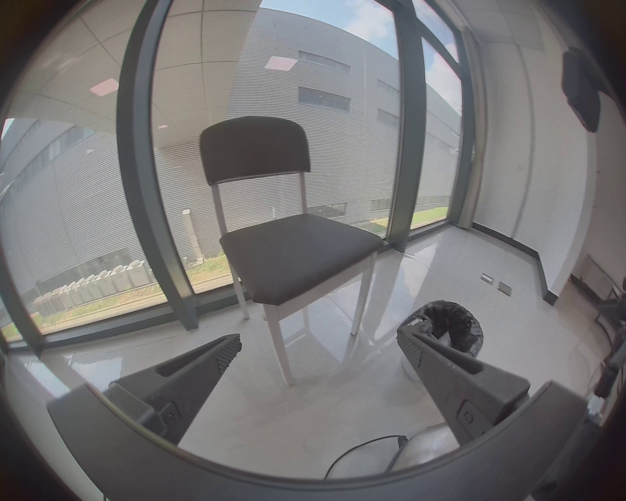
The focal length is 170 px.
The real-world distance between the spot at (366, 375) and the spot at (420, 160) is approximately 1288 mm.
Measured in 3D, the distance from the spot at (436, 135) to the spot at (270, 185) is 1712 mm.
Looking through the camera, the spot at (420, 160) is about 958 mm away.
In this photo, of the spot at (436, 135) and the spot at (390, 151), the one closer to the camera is the spot at (390, 151).
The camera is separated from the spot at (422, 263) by 1139 mm.
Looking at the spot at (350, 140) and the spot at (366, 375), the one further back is the spot at (350, 140).
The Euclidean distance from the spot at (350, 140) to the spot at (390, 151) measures 381 mm.
